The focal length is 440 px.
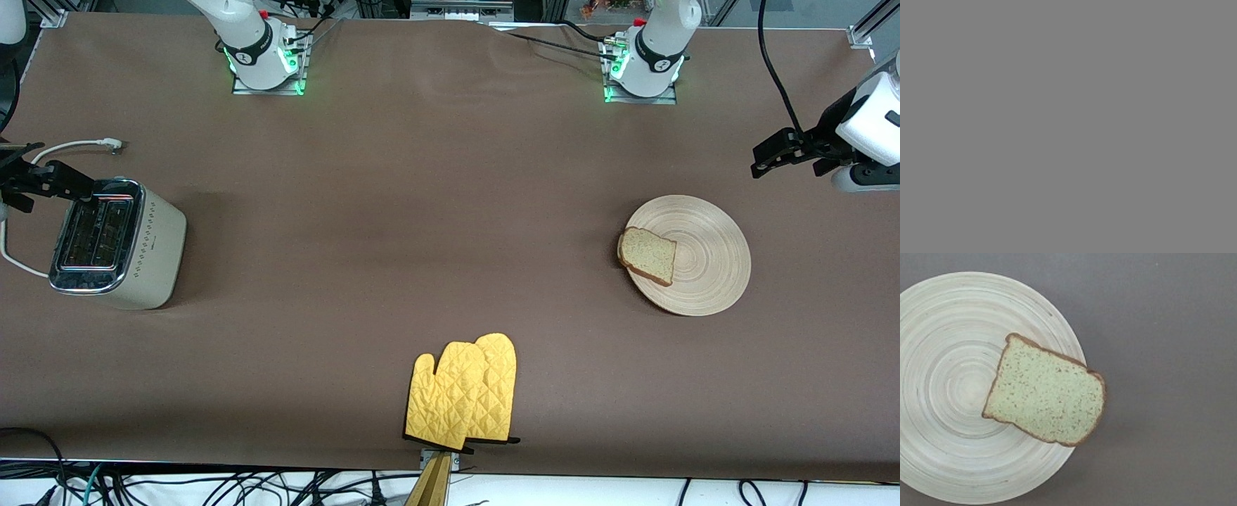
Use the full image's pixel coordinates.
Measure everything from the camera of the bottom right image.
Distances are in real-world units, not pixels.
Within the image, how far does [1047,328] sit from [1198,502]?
32.9cm

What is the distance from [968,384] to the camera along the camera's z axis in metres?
0.57

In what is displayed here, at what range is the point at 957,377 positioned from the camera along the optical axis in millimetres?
565

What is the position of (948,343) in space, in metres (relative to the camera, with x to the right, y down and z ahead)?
(-0.157, -0.047, 0.553)

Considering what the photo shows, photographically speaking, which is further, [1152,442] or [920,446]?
[1152,442]

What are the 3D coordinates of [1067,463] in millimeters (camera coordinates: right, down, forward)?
(-3, 119, 610)

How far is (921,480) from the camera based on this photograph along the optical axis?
554 mm

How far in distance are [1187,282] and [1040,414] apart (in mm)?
257

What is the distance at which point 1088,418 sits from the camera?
53.6 cm

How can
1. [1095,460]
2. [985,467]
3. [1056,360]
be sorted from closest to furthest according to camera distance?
1. [1056,360]
2. [985,467]
3. [1095,460]

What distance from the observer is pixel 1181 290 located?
1.933 feet

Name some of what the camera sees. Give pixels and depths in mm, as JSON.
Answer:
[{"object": "plate", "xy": [931, 396], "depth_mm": 563}]

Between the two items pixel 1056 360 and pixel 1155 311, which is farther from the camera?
pixel 1155 311

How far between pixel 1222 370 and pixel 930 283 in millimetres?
398

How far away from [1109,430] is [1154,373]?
0.10 metres

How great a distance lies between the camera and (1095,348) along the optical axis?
590 mm

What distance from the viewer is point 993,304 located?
21.18 inches

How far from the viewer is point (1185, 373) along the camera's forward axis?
606 mm
